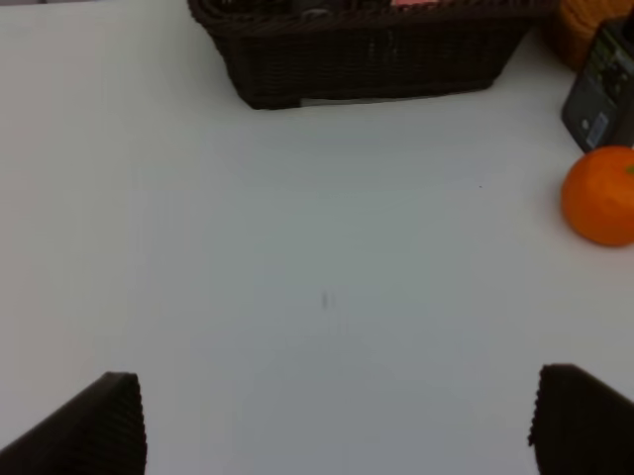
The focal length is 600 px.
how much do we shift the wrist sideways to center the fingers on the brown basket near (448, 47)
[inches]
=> Right 4.1 inches.
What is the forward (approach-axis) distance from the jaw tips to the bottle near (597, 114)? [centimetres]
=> Approximately 38.7 centimetres.
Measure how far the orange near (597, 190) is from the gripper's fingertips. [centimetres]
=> Approximately 38.2 centimetres.
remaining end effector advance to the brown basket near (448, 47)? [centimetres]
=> Approximately 42.5 centimetres.
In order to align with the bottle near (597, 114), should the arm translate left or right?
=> Right.
